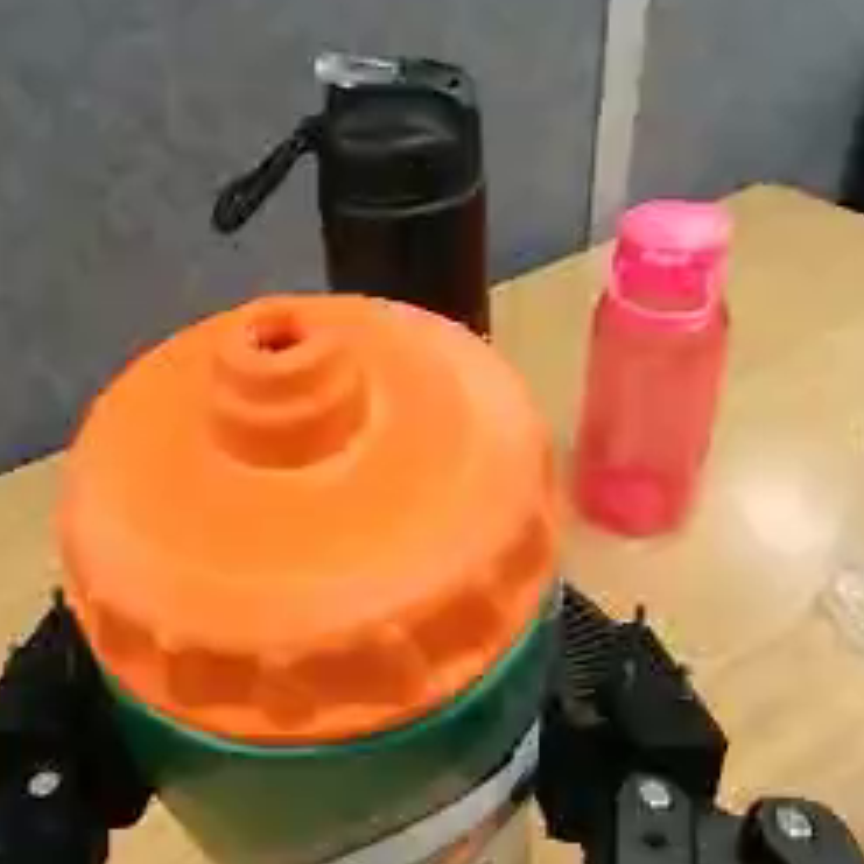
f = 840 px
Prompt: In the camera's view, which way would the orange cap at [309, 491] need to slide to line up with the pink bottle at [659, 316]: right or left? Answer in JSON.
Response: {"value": "right"}

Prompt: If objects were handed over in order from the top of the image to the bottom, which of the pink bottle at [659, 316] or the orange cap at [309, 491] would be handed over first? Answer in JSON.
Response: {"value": "the pink bottle"}

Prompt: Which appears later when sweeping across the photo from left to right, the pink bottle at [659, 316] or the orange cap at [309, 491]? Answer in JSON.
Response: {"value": "the pink bottle"}

